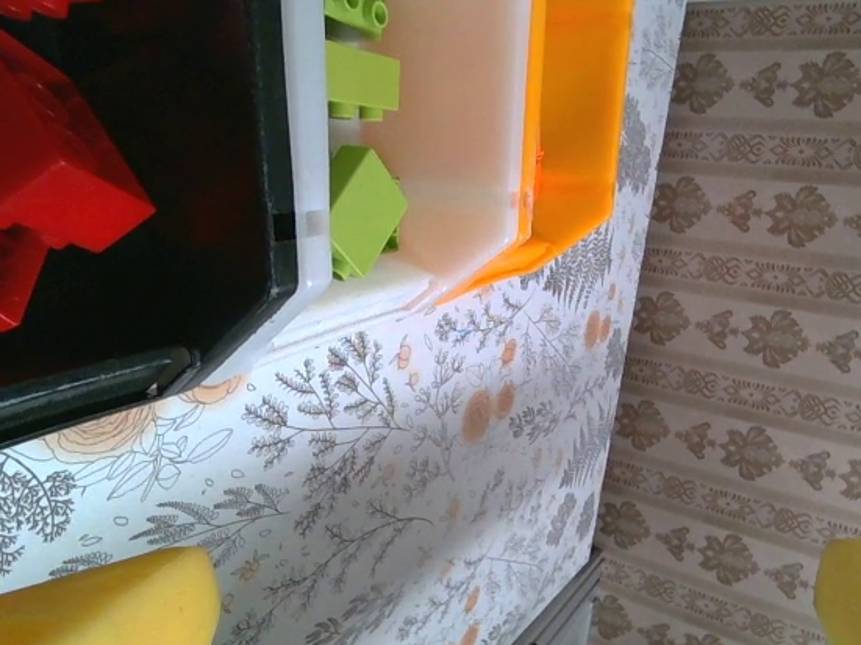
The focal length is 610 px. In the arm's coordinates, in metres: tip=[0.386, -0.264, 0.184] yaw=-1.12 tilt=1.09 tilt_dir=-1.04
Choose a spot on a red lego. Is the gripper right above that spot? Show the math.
Red lego: pixel (71, 189)
Spot straight below the gripper: (68, 408)
Offset right in the image ≈ 0.011 m
Offset up in the image ≈ 0.052 m
Image right, in the arm's axes = (cos(yaw), sin(yaw)) = (cos(-1.12), sin(-1.12)) = (0.436, -0.900)
Image up, in the arm's axes = (-sin(yaw), cos(yaw)) = (0.900, 0.436)
Move = offset right × image right + offset up × image up = 0.011 × (0.436, -0.900) + 0.052 × (0.900, 0.436) = (0.052, 0.013) m
Goal = tip + move = (0.386, -0.264) + (0.052, 0.013) = (0.438, -0.251) m
Length of the move = √(0.052² + 0.013²) = 0.054 m
Lined up (within 0.02 m)? 0.054 ≥ 0.02, so no
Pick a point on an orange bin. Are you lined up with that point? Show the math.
Orange bin: pixel (582, 19)
Spot straight below the gripper: (68, 408)
Offset right in the image ≈ 0.269 m
Offset up in the image ≈ 0.109 m
Image right, in the arm's axes = (cos(yaw), sin(yaw)) = (cos(-1.12), sin(-1.12)) = (0.436, -0.900)
Image up, in the arm's axes = (-sin(yaw), cos(yaw)) = (0.900, 0.436)
Move = offset right × image right + offset up × image up = 0.269 × (0.436, -0.900) + 0.109 × (0.900, 0.436) = (0.215, -0.195) m
Goal = tip + move = (0.386, -0.264) + (0.215, -0.195) = (0.601, -0.459) m
Length of the move = √(0.215² + (-0.195)²) = 0.290 m
Lined up (within 0.02 m)? 0.290 ≥ 0.02, so no
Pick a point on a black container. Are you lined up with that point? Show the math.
Black container: pixel (175, 61)
Spot straight below the gripper: (68, 408)
Offset right in the image ≈ 0.035 m
Offset up in the image ≈ 0.079 m
Image right, in the arm's axes = (cos(yaw), sin(yaw)) = (cos(-1.12), sin(-1.12)) = (0.436, -0.900)
Image up, in the arm's axes = (-sin(yaw), cos(yaw)) = (0.900, 0.436)
Move = offset right × image right + offset up × image up = 0.035 × (0.436, -0.900) + 0.079 × (0.900, 0.436) = (0.086, 0.003) m
Goal = tip + move = (0.386, -0.264) + (0.086, 0.003) = (0.472, -0.261) m
Length of the move = √(0.086² + 0.003²) = 0.086 m
Lined up (within 0.02 m)? 0.086 ≥ 0.02, so no
